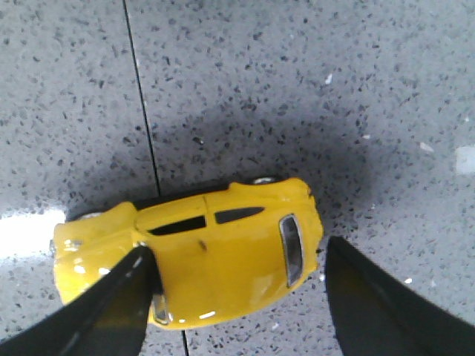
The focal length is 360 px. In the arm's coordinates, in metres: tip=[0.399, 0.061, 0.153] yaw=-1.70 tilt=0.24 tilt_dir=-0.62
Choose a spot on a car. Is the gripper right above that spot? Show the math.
Car: at (233, 248)
Where the gripper would land: (244, 269)
Offset right in the picture ≈ -0.003 m
Offset up in the picture ≈ 0.008 m
Picture right, in the arm's axes = (cos(yaw), sin(yaw)) = (cos(-1.70), sin(-1.70)) = (-0.129, -0.992)
Picture up, in the arm's axes = (-sin(yaw), cos(yaw)) = (0.992, -0.129)
Move = offset right * picture right + offset up * picture up = -0.003 * (-0.129, -0.992) + 0.008 * (0.992, -0.129) = (0.008, 0.002) m
Goal = tip + move = (0.399, 0.061) + (0.008, 0.002) = (0.407, 0.063) m
Length of the move = sqrt(0.008^2 + 0.002^2) = 0.008 m
Lined up (within 0.02 m)? 0.008 < 0.02, so yes
